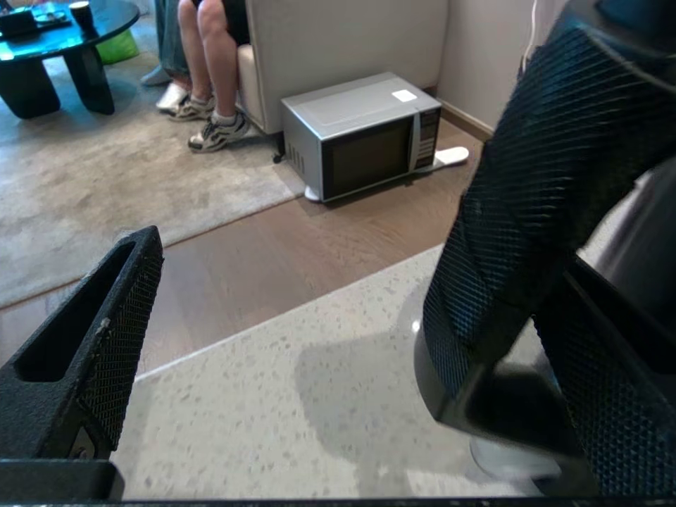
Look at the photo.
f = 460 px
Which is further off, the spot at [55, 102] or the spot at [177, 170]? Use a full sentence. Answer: Given the spot at [55, 102] and the spot at [177, 170], the farther one from the lens is the spot at [55, 102].
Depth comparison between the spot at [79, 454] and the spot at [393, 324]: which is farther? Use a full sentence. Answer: Of the spot at [79, 454] and the spot at [393, 324], the one farther from the camera is the spot at [393, 324].
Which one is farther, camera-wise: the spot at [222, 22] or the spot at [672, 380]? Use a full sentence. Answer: Of the spot at [222, 22] and the spot at [672, 380], the more remote from the camera is the spot at [222, 22].
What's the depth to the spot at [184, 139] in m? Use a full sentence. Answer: From the viewpoint of this photo, the spot at [184, 139] is 1.96m away.
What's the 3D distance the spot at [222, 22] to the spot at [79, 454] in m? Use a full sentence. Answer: The spot at [79, 454] lies at a distance from the spot at [222, 22] of about 1.77m.
